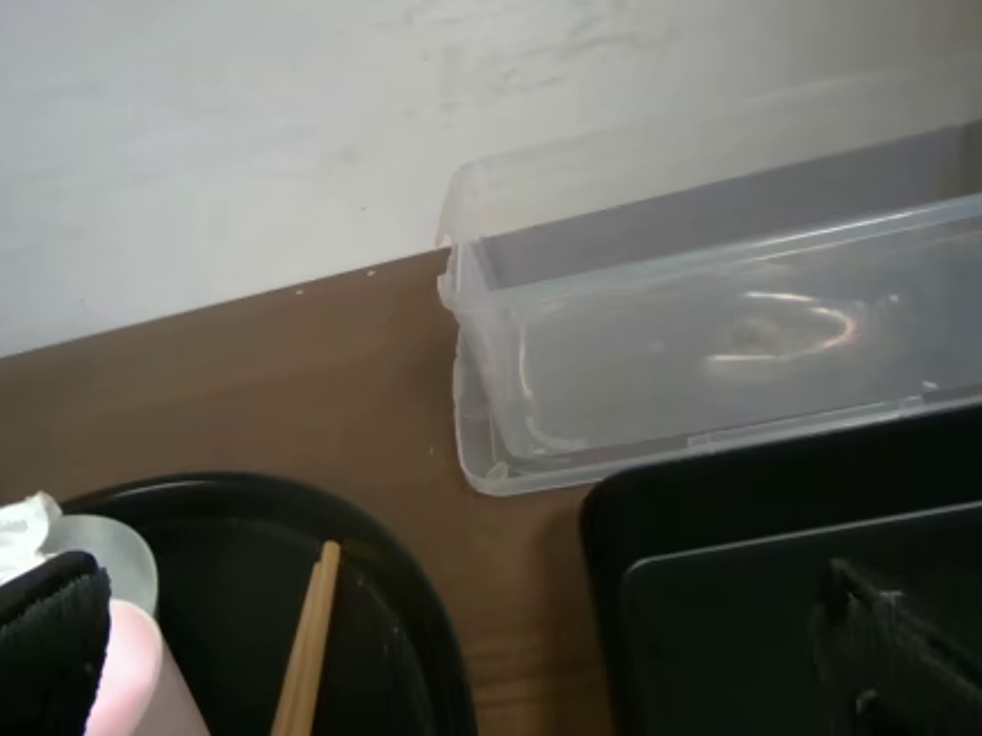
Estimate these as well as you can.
[INFO] finger-to-round black tray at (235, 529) gap (cm): 30.8
